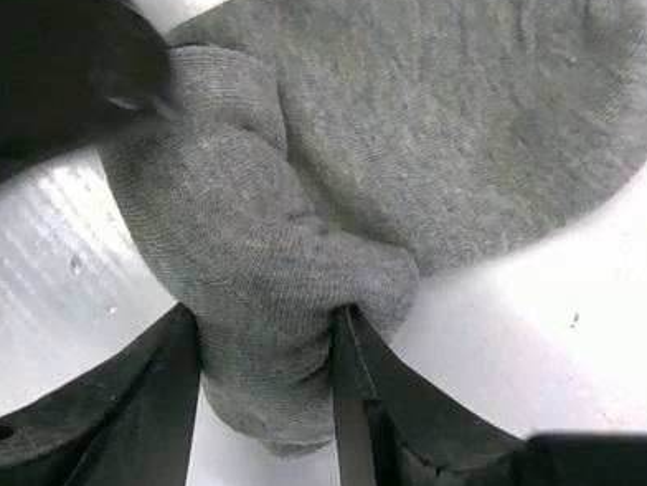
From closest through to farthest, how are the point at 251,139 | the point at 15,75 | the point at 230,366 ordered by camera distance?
1. the point at 15,75
2. the point at 230,366
3. the point at 251,139

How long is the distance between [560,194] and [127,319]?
0.109m

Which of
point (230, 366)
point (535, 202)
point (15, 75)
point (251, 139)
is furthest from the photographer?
point (535, 202)

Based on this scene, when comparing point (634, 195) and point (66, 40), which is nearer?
point (66, 40)

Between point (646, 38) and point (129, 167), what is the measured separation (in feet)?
0.360

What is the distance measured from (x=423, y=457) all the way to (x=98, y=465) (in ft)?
0.066

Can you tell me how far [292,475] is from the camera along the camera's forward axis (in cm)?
3.2

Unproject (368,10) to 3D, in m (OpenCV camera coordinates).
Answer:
(0.010, -0.052, 0.146)

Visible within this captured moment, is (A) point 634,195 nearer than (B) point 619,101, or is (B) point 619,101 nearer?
(B) point 619,101

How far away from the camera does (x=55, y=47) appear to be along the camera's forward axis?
0.079 meters

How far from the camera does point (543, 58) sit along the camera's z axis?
14.5 centimetres

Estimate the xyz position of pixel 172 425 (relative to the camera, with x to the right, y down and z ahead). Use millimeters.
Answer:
(-19, 22, 79)

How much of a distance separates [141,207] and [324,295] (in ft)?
0.132

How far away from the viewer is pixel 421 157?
149mm

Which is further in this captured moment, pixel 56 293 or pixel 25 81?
pixel 56 293

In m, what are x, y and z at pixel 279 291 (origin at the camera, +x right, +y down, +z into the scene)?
(-0.009, 0.010, 0.128)

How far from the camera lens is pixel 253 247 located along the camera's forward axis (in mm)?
125

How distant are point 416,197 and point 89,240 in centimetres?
8.2

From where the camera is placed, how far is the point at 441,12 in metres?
0.145

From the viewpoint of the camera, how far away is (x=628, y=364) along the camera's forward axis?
168 millimetres

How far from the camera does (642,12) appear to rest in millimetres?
138

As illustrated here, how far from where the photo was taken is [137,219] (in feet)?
0.415
